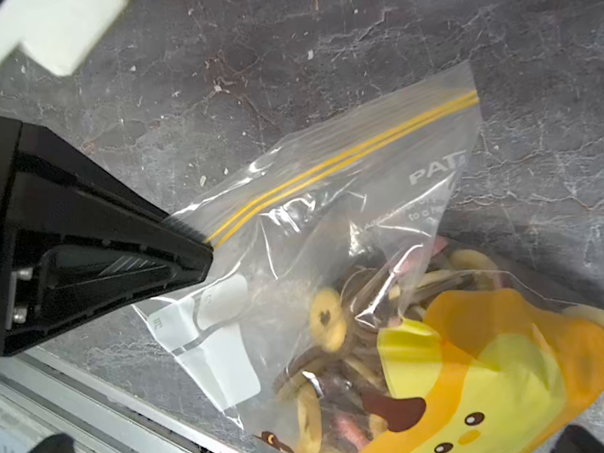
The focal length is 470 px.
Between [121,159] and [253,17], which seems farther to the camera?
[121,159]

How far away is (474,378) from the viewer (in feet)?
0.506

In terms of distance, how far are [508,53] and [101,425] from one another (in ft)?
1.222

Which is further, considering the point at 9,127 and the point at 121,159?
the point at 121,159

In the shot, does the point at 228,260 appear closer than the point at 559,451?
No

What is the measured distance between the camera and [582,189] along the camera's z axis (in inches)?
8.12

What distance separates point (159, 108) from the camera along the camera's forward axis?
0.309m

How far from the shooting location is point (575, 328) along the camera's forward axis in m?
0.187

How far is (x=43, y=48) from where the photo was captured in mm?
118

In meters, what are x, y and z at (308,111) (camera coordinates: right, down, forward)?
(0.004, -0.060, 0.260)

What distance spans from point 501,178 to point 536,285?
0.157 ft

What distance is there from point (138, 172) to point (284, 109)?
12.1cm

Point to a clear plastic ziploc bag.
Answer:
(373, 263)

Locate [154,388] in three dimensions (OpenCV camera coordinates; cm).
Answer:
(-10.6, 10.7, 34.5)

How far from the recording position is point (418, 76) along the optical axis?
0.757ft

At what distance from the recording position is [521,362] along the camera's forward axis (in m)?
0.161

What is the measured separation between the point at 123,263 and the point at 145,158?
157mm

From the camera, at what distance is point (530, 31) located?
206 millimetres
